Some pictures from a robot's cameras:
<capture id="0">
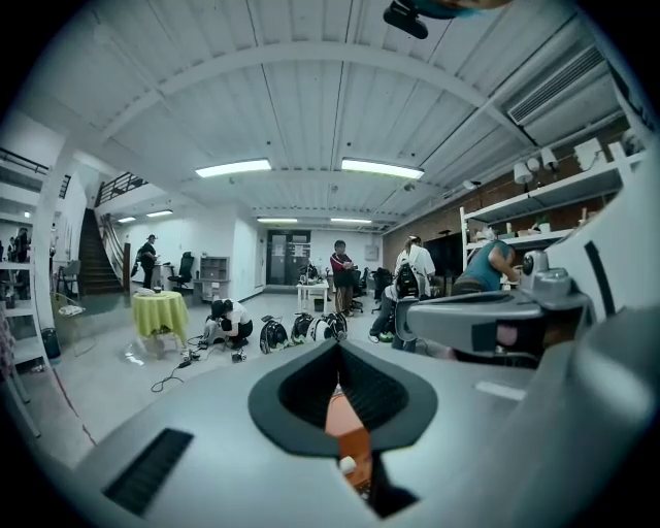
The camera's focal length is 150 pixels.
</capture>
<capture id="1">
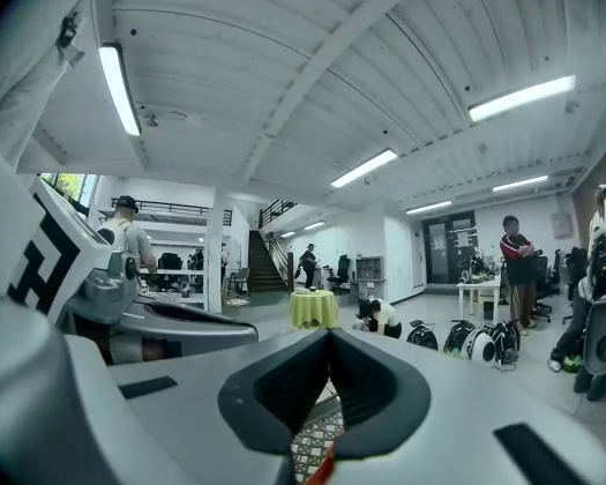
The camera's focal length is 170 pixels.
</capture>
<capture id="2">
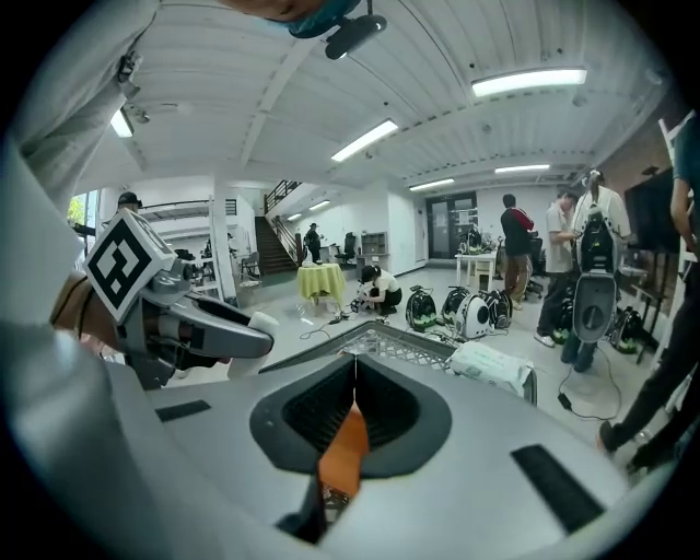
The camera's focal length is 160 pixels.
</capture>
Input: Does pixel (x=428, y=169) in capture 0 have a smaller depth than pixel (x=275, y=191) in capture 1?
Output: Yep.
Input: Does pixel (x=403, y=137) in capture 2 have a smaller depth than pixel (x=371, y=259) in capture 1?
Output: Yep.
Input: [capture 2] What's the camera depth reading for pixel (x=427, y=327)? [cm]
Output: 180 centimetres.
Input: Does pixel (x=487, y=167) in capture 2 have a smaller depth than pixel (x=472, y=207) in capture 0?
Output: Nope.
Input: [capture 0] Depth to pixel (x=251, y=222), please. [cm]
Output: 469 centimetres.
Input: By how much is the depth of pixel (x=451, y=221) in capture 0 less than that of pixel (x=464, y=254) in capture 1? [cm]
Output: 108 centimetres.
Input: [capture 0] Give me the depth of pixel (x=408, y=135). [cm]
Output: 165 centimetres.
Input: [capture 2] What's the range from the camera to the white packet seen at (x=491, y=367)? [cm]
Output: 29 centimetres.
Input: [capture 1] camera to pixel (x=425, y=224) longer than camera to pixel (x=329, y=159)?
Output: Yep.
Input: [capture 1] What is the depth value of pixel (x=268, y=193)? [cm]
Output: 391 centimetres.
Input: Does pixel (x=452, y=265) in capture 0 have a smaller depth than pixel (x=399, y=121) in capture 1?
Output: Nope.
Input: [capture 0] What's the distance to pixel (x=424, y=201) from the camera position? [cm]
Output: 356 centimetres.
